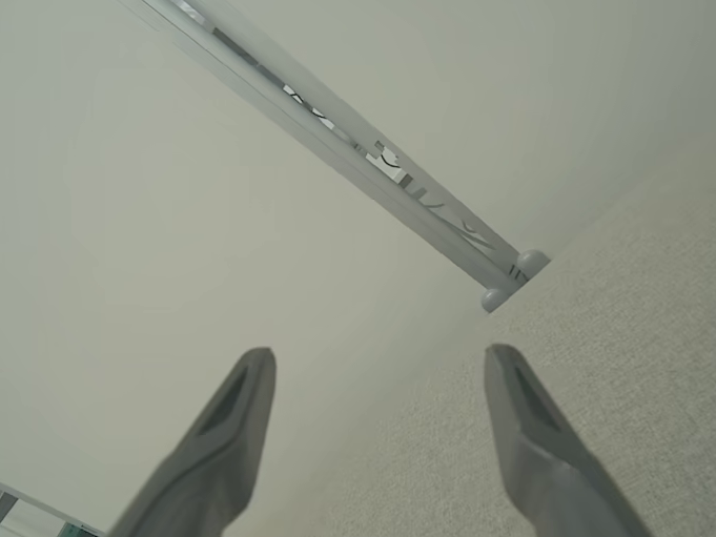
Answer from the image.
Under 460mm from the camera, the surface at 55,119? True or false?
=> false
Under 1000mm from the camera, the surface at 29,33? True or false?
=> true
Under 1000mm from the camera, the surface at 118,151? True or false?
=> true
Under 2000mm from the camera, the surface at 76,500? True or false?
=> true
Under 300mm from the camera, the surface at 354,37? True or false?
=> false
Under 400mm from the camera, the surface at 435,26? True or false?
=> false
